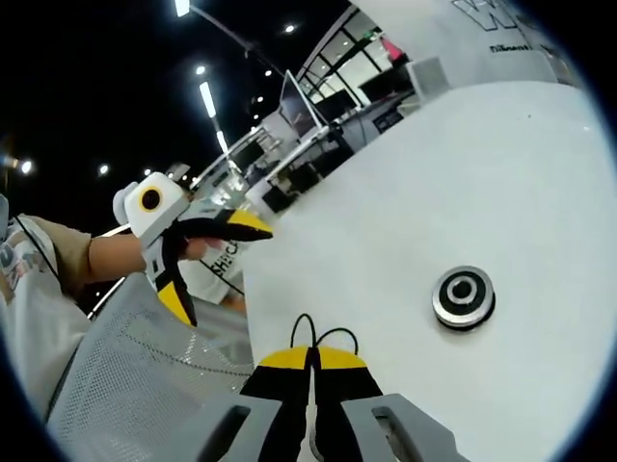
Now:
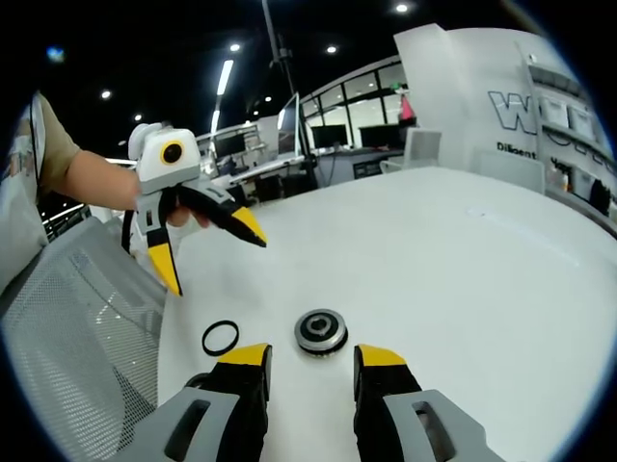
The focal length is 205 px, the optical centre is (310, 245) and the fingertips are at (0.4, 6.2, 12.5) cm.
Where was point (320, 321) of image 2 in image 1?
[462, 285]
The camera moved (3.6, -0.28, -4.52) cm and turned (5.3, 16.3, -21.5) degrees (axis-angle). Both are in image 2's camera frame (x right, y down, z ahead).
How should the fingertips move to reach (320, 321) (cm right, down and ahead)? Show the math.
Match in image 1: (462, 285)
Lens distortion: too large to triangulate
Depth ≈ 15.9 cm
Right of the camera ≈ 0.8 cm
Down from the camera ≈ 6.3 cm
From the fingertips = (right, down, depth) − fingertips = (0.8, 6.3, 15.9) − (0.4, 6.2, 12.5) = (0.4, 0.1, 3.4) cm
Would closing now pinch that exact spot? no
